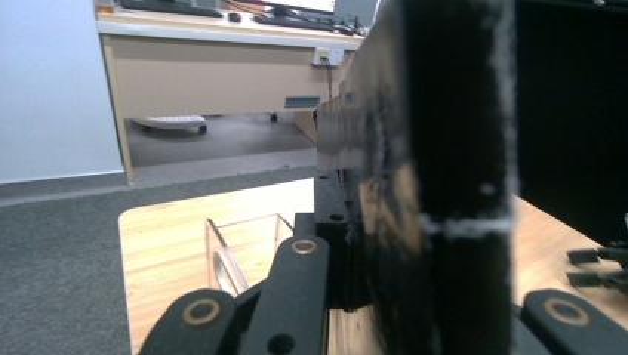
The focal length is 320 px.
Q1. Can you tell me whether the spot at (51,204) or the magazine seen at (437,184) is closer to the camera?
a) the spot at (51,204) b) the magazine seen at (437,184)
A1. b

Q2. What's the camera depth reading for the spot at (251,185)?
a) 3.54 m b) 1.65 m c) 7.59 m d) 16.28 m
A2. b

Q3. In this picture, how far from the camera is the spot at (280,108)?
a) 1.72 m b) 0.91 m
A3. a

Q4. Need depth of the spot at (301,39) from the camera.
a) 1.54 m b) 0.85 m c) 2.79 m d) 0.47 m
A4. a

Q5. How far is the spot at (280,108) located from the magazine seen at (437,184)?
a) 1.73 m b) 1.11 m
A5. a

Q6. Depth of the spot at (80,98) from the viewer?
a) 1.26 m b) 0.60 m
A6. a

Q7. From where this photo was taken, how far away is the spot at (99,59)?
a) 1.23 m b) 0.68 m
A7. a

